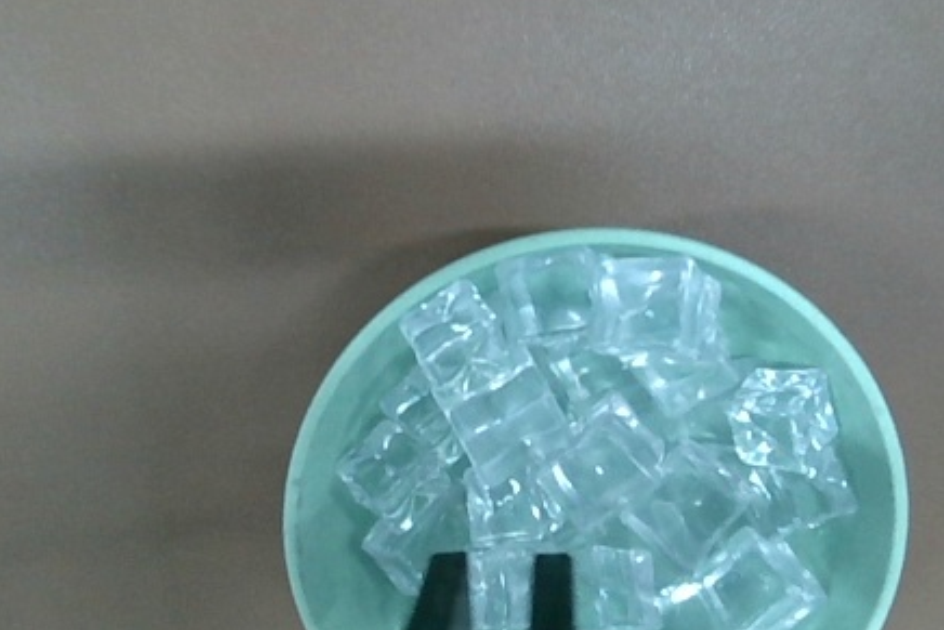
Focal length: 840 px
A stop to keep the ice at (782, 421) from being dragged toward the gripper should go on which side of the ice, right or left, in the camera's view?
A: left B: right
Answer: A
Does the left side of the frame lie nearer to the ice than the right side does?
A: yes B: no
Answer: B
